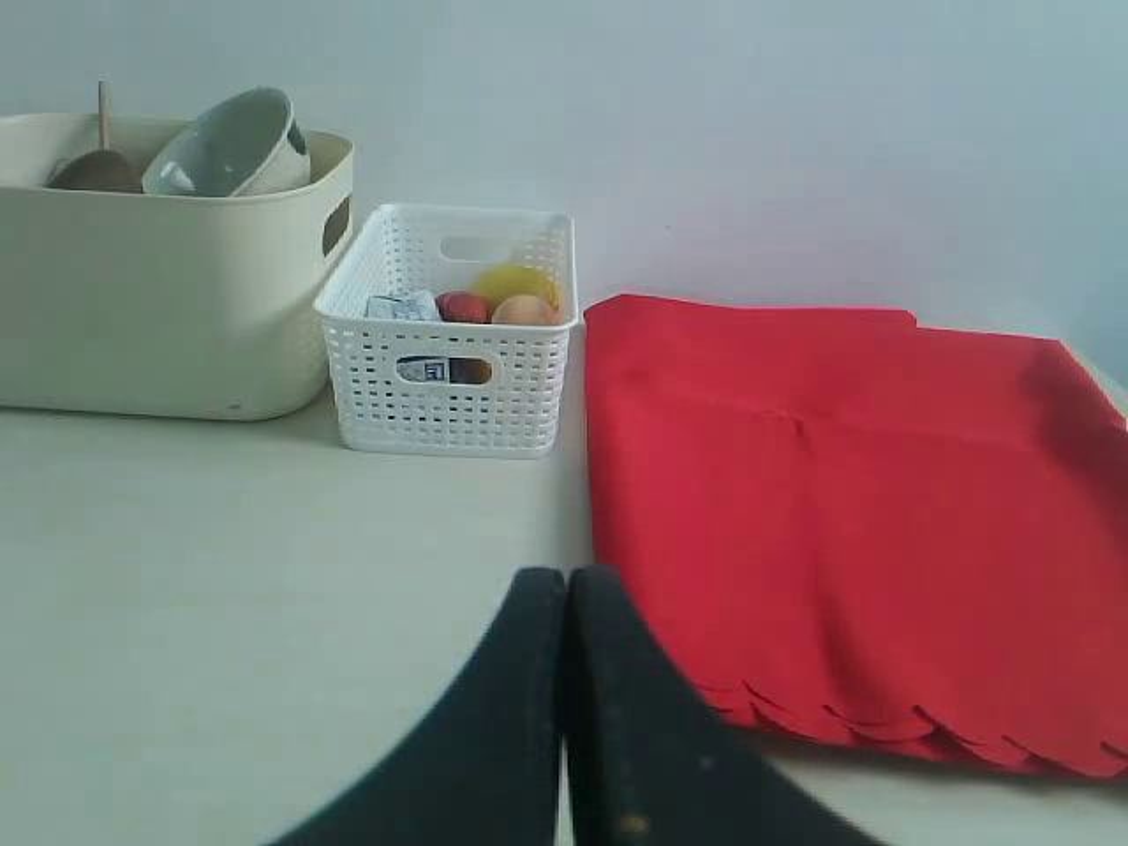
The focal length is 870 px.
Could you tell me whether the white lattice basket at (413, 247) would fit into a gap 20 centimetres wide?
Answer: Yes
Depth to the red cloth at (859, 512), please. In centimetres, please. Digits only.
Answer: 47.0
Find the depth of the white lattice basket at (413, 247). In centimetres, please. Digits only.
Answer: 66.0
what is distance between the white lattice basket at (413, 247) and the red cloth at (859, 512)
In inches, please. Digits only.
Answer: 14.8
